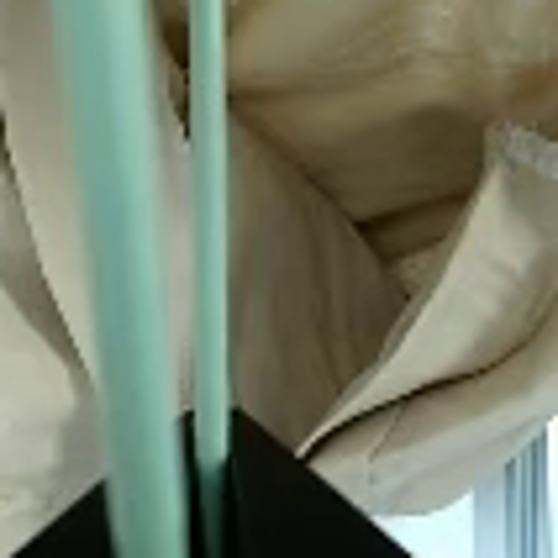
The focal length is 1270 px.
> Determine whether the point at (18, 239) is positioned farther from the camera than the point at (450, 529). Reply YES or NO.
NO
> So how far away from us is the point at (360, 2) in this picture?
approx. 12.6 inches
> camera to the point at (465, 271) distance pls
approx. 12.0 inches
